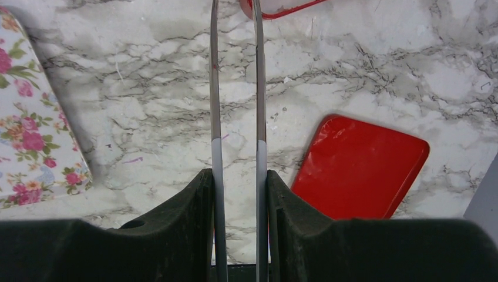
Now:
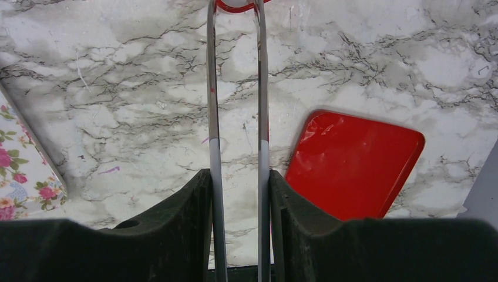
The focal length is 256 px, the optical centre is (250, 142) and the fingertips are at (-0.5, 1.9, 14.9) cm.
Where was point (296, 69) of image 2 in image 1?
[314, 75]
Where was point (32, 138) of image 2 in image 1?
[67, 124]
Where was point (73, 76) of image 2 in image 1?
[111, 69]
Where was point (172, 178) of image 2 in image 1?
[191, 172]
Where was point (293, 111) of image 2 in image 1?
[309, 114]
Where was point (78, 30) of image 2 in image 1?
[120, 28]
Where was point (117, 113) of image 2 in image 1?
[146, 105]
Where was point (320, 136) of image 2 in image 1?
[332, 139]
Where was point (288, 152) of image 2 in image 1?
[301, 153]
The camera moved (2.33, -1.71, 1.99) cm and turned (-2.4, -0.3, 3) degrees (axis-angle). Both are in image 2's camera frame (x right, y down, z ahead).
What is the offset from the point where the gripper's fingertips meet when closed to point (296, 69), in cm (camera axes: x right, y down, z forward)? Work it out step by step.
In image 1: (314, 75)
Lens distortion: small
Corrected for the turn = (314, 75) rotated by (2.4, 0.3, -3) degrees = (312, 60)
Shift in x = 312 - 296 = 16 px
Pixels from centre = 312 - 250 = 62 px
Depth = (focal length * move right - pixels from centre * move ahead) / shift = (256 * 2.33 - 62 * 1.99) / 16 = (596.48 - 123.38) / 16 = 473.1 / 16 = 29.6 cm
Right of the camera = (x - centre x) * depth / focal length = (296 - 250) * 29.6 / 256 = 5.3 cm
Down from the camera = (y - centre y) * depth / focal length = (69 - 142) * 29.6 / 256 = -8.4 cm
Offset = (right, down, depth) - fingertips = (5.3, -8.4, 29.6) - (-0.5, 1.9, 14.9) = (5.8, -10.3, 14.7) cm
Would the fingertips close on that exact spot? no
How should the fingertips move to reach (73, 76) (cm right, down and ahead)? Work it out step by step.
In image 1: (111, 69)
Lens distortion: small
Corrected for the turn = (111, 69) rotated by (2.4, 0.3, -3) degrees = (107, 65)
Shift in x = 107 - 73 = 34 px
Pixels from centre = 107 - 250 = -143 px
Depth = (focal length * move right - pixels from centre * move ahead) / shift = (256 * 2.33 - (-143) * 1.99) / 34 = (596.48 - (-284.57)) / 34 = 881.05 / 34 = 25.9 cm
Right of the camera ~ -18.2 cm
Down from the camera ~ -6.7 cm
Offset = (right, down, depth) - fingertips = (-18.2, -6.7, 25.9) - (-0.5, 1.9, 14.9) = (-17.7, -8.6, 11.0) cm
Would the fingertips close on that exact spot? no
